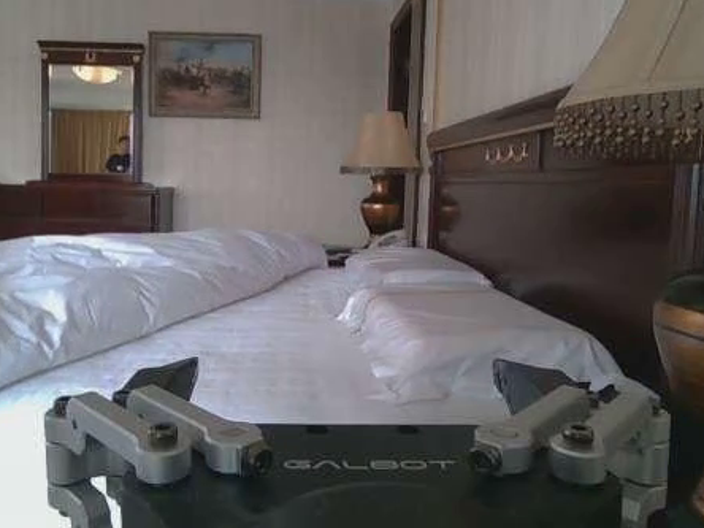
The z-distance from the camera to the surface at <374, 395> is 1.10 meters.
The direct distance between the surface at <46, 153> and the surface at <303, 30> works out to 2.00 meters.
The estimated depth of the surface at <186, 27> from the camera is 4.24 meters.
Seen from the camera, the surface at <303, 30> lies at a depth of 4.32 meters.
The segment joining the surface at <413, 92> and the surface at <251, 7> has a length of 1.59 meters.
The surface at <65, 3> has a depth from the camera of 4.13 meters.
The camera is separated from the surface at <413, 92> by 3.43 meters.
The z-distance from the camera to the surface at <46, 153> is 4.20 meters.
